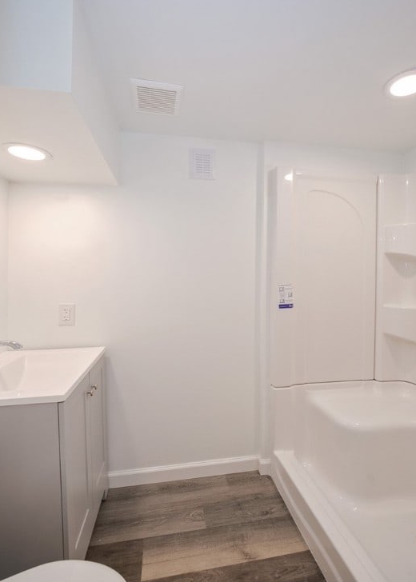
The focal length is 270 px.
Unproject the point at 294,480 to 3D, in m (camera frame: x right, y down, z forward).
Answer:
(0.51, 1.13, 1.58)

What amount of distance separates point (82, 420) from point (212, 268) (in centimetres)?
120

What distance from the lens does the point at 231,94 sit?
1443mm

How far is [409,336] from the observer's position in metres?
1.84

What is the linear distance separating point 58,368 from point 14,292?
63 cm

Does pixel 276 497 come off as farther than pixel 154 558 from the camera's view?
Yes

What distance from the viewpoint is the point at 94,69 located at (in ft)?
3.94

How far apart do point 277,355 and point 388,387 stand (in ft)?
2.97

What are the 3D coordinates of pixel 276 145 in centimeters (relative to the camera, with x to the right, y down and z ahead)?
(49, -103, 191)

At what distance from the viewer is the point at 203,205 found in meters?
1.89

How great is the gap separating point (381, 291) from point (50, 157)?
2.27 metres

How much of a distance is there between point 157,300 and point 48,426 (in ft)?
3.26

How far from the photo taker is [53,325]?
1.74m

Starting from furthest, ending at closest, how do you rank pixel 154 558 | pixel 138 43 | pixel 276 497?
pixel 276 497 → pixel 154 558 → pixel 138 43

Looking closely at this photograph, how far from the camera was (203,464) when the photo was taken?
1.92 meters

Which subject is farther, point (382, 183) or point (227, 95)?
point (382, 183)

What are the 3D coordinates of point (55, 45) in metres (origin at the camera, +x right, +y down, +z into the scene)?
(-0.51, -0.83, 0.91)

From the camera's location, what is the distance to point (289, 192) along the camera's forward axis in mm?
1817

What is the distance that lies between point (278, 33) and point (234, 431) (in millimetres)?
2270

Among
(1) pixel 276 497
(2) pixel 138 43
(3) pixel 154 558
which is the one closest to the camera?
(2) pixel 138 43

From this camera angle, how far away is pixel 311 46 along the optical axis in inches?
45.1

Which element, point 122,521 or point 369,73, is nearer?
point 369,73

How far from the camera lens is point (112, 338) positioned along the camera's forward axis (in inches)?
71.3
